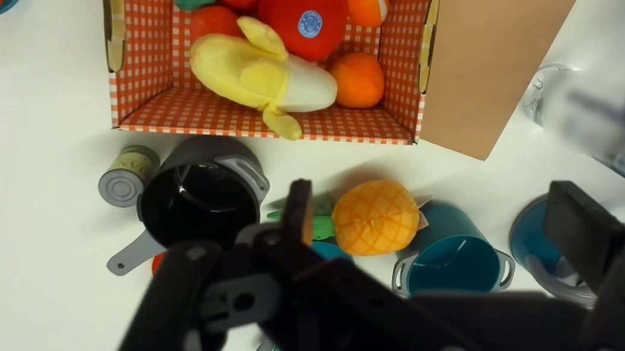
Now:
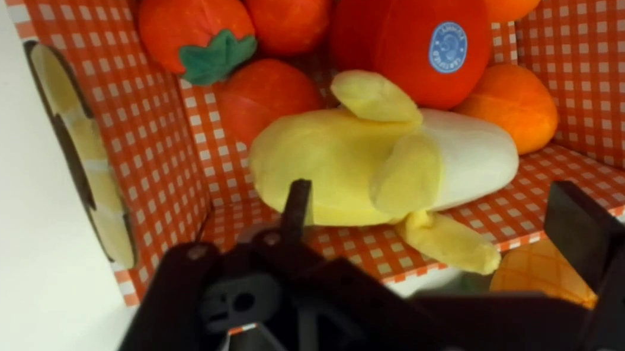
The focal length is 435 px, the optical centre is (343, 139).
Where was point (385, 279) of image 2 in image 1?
[243, 131]
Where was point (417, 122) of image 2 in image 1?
[283, 56]
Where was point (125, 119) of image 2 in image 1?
[136, 11]
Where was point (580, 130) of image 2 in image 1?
[393, 101]
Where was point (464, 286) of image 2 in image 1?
[324, 201]
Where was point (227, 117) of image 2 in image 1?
[192, 33]
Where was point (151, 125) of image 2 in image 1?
[149, 21]
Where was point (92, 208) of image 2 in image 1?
[109, 40]
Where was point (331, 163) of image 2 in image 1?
[228, 58]
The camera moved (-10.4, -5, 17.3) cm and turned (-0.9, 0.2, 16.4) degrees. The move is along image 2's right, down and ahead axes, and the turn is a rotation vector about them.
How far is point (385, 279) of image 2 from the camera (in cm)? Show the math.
In image 1: (243, 131)
Lens distortion: small
With the camera's turn undone = (243, 131) rotated by (0.9, -0.2, -16.4) degrees = (242, 153)
Parallax in x = 242 − 385 = -143 px
Pixels from centre = 242 − 343 = -101 px
Depth = (focal length × move right − pixels from centre × move ahead) / parallax = (435 × (-10.4) − (-101) × 17.3) / (-143) = (-4524 − (-1747.3)) / (-143) = -2776.7 / (-143) = 19.4 cm
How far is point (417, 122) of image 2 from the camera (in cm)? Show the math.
In image 1: (283, 56)
Lens distortion: small
With the camera's turn undone = (283, 56) rotated by (0.9, -0.2, -16.4) degrees = (259, 70)
Parallax in x = 259 − 417 = -158 px
Pixels from centre = 259 − 343 = -84 px
Depth = (focal length × move right − pixels from centre × move ahead) / parallax = (435 × (-10.4) − (-84) × 17.3) / (-158) = (-4524 − (-1453.2)) / (-158) = -3070.8 / (-158) = 19.4 cm
